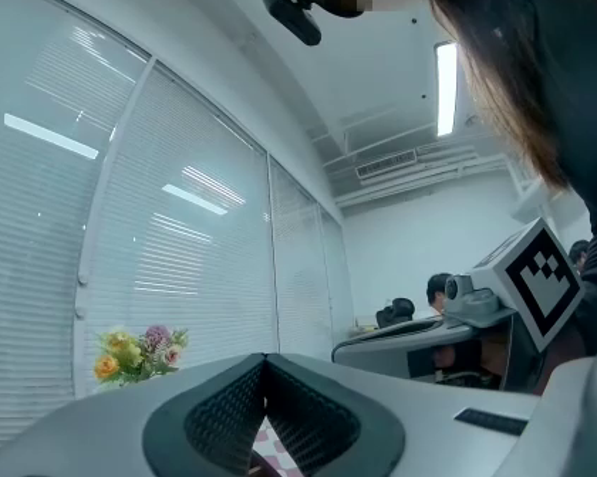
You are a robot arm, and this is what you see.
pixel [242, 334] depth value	3.2 ft
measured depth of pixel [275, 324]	4.2 ft
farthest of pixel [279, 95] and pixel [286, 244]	pixel [279, 95]
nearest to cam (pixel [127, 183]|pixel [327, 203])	pixel [127, 183]
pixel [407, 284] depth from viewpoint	9.8 ft
